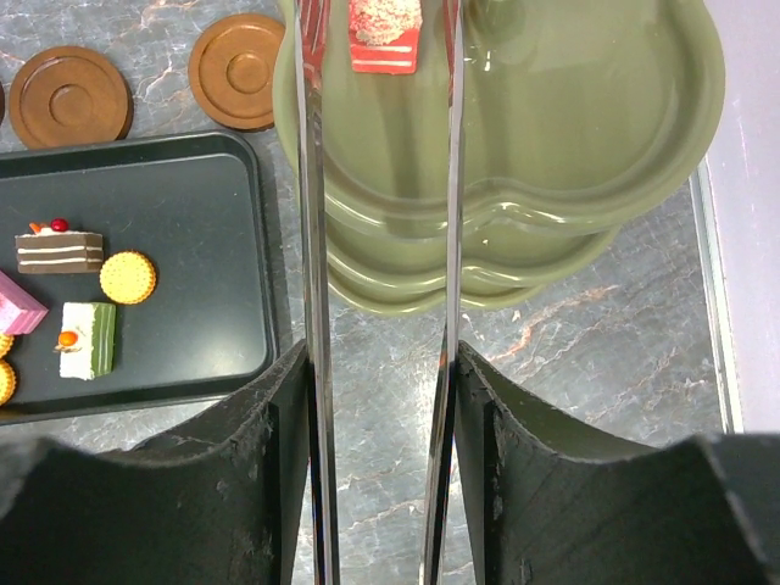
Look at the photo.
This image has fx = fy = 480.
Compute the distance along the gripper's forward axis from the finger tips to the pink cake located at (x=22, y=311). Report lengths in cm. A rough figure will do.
roughly 17 centimeters

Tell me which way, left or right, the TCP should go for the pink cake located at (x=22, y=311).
left

